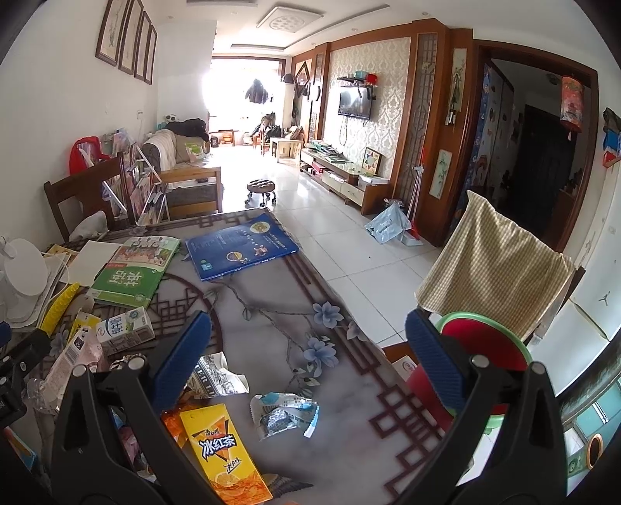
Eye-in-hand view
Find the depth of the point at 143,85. 1.70m.
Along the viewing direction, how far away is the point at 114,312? 0.35m.
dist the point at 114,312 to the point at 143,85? About 2.70m, straight-line.
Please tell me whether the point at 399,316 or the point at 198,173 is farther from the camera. Probably the point at 198,173.
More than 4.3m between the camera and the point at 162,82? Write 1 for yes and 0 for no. 0
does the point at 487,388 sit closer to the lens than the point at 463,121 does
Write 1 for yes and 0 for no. 1
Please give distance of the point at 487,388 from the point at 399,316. Just about 1.53m.
